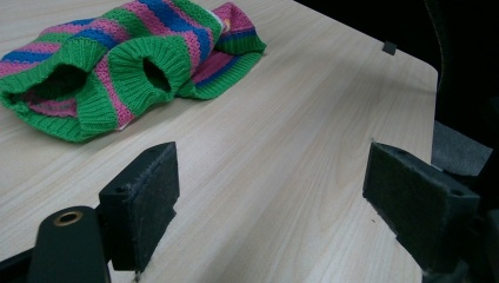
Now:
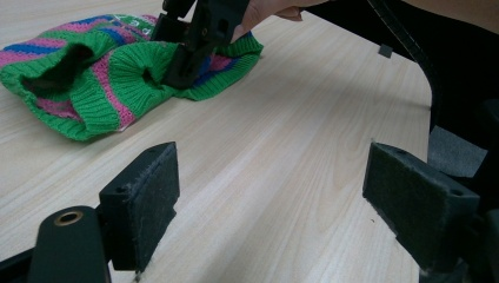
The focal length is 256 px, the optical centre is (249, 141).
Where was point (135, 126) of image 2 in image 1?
[135, 125]
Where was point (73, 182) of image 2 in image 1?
[74, 179]
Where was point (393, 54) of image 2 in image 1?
[397, 51]
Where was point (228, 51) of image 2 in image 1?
[231, 48]
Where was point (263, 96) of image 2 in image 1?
[265, 93]
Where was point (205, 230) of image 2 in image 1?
[206, 228]
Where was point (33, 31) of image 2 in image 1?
[35, 29]
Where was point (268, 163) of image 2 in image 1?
[270, 161]
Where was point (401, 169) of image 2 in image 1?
on the gripper
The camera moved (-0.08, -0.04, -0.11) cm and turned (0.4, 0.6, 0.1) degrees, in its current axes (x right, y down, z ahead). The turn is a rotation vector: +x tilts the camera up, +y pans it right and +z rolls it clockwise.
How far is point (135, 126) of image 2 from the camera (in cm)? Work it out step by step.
Same point in image 1: (135, 125)
Lens distortion: small
Without the rotation = (135, 125) rotated by (-0.4, -0.6, -0.1) degrees = (132, 127)
Parallax in x = 132 − 135 = -3 px, too small to triangulate
Estimated depth ≈ 19.3 cm
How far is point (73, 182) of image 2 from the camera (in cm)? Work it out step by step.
Same point in image 1: (74, 179)
Lens distortion: small
Without the rotation = (74, 179) rotated by (-0.4, -0.6, -0.1) degrees = (70, 181)
Parallax in x = 70 − 73 = -3 px, too small to triangulate
Estimated depth ≈ 15.3 cm
